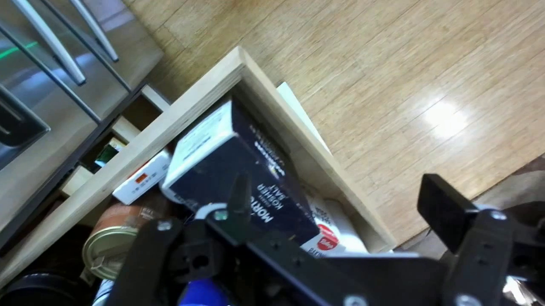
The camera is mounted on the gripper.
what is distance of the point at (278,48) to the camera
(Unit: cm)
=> ~154.9 centimetres
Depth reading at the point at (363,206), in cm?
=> ~42.2 centimetres
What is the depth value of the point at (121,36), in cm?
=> ~110.9 centimetres
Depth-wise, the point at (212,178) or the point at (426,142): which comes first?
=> the point at (212,178)
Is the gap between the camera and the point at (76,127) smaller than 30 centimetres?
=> no
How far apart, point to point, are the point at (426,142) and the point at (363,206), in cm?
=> ~172.3 centimetres
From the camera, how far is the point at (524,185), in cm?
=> ~221.4 centimetres
